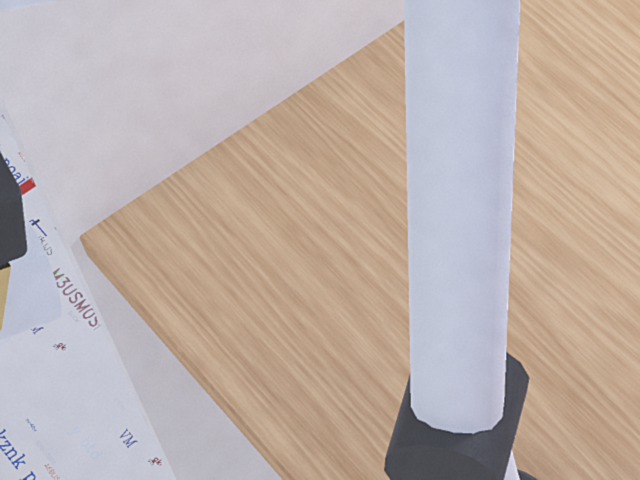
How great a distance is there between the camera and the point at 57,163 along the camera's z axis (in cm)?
192.2

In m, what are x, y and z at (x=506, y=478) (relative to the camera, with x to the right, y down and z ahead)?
(0.123, 0.157, 1.627)

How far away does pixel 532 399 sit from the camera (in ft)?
5.91

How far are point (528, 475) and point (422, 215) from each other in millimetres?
391

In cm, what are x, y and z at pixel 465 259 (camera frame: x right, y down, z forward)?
(8.3, 1.1, 140.4)

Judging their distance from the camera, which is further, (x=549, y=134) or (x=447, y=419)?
(x=549, y=134)

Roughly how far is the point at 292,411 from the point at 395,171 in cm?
23.4

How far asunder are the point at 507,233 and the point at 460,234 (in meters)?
0.04

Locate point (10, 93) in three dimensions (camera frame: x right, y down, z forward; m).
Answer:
(-0.232, -0.110, 1.848)

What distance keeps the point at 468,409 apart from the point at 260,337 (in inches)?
14.86

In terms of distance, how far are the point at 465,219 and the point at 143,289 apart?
1.996 feet

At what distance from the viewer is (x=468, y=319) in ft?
4.77

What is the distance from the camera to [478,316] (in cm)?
145.4

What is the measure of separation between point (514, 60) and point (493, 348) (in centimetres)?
25.9

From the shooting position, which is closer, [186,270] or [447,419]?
[447,419]

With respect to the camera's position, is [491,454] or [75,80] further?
[75,80]

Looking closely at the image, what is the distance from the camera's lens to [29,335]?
2878mm

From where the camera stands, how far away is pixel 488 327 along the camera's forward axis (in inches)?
57.88

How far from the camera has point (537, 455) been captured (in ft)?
5.81

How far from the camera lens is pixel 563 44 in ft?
6.59

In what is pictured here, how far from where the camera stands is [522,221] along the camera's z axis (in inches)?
74.95
